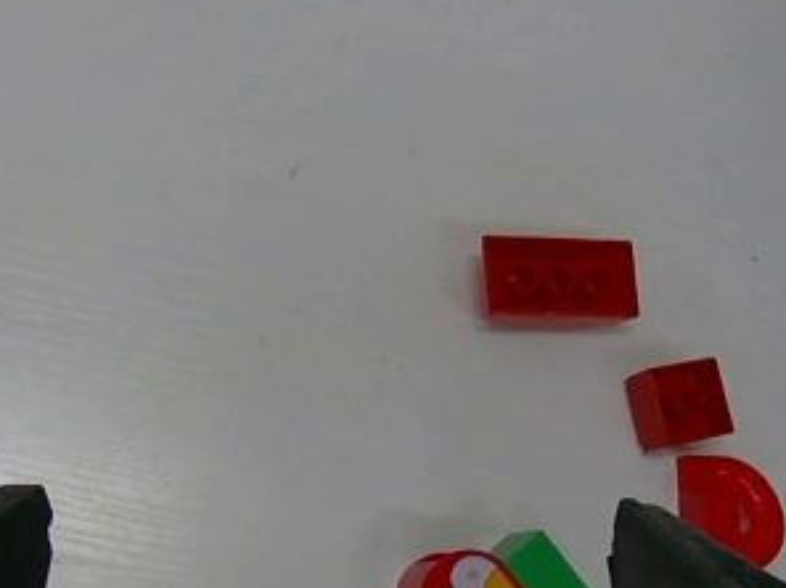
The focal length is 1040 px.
If the picture were rotated 90 degrees clockwise, would the small red square brick located at (678,401) appear below or above the long red brick located at (559,276)?
[a] above [b] below
Answer: b
Suppose the long red brick located at (559,276) gets bumped leftward in the photo. Does that move it toward the centre?
[a] no [b] yes
Answer: b
For a person standing opposite the camera and facing it, which side of the small red square brick located at (678,401) is the small green brick located at (543,573) on from their point of view, left or right?
[a] right [b] left
Answer: a
